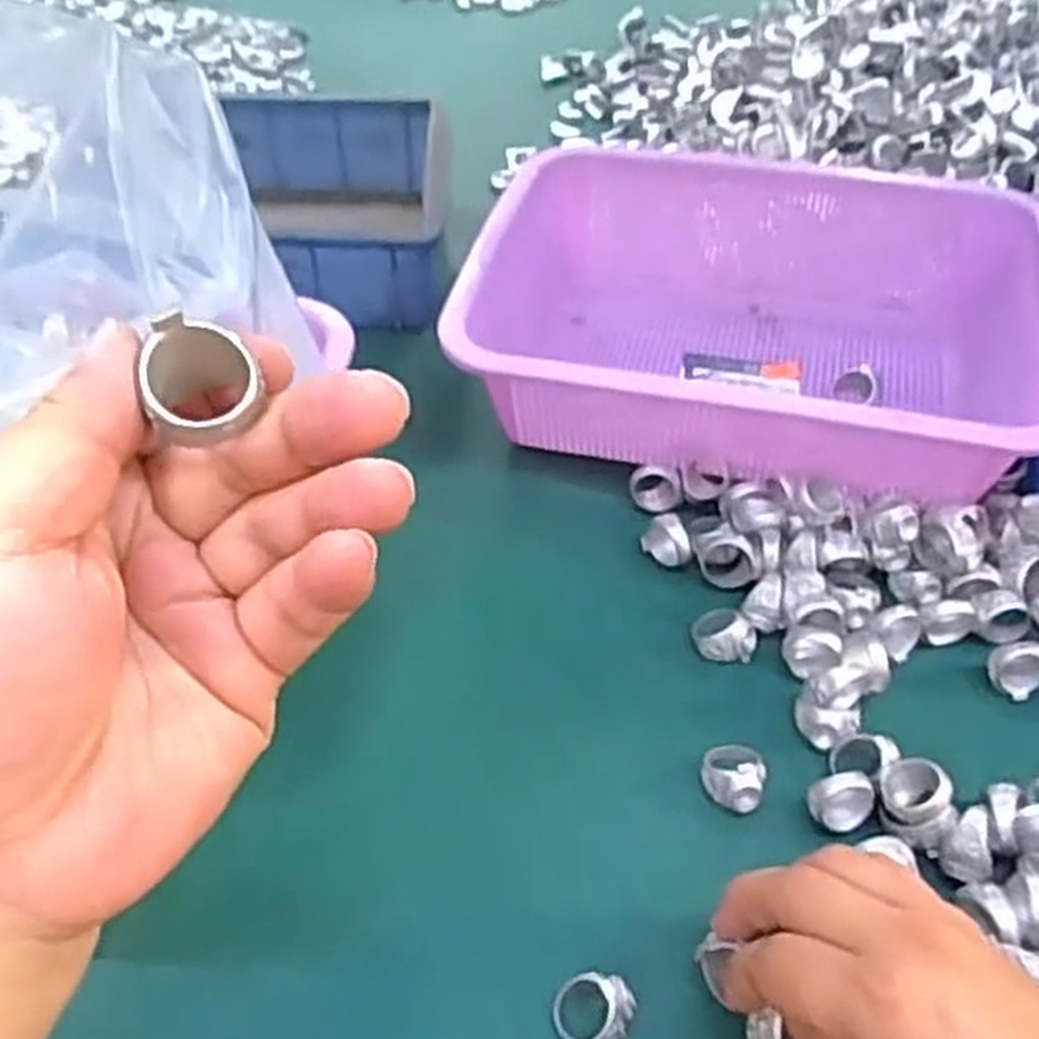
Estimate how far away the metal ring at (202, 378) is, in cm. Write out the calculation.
Edges: (180, 311), (180, 446)
Real size ~ 2.6 cm
Size in pixels = 446 - 311 = 135 px
Focal length ~ 1050 px
Distance = focal length * real size / size in pixels = 1050 * 2.6 / 135 = 20.2 cm
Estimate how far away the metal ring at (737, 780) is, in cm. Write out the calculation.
Edges: (736, 744), (736, 814)
Real size ~ 2.9 cm
Size in pixels = 814 - 744 = 70 px
Distance = focal length * real size / size in pixels = 1050 * 2.9 / 70 = 43.5 cm
